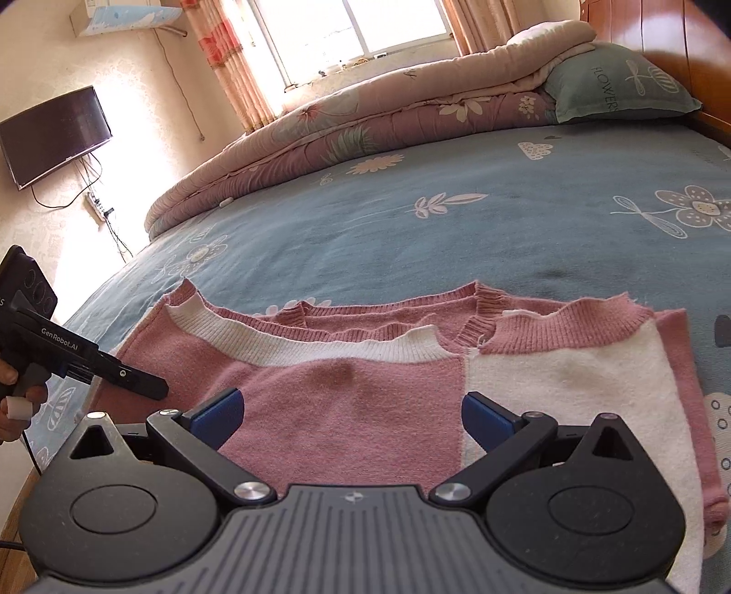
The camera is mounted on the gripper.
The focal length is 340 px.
The estimated depth of point x=86, y=302 from the camera is 99.9 centimeters.
Point x=308, y=355 appears at a camera distance of 28.5 centimeters.
The depth of point x=196, y=204 is 121.5 centimeters.
Seen from the camera, point x=303, y=177 lies at a depth of 97.4 centimeters.
The distance from the camera to point x=439, y=151 is 71.6 centimeters.
Measured from the camera, the closer of point x=327, y=415 and point x=497, y=463 is point x=497, y=463.
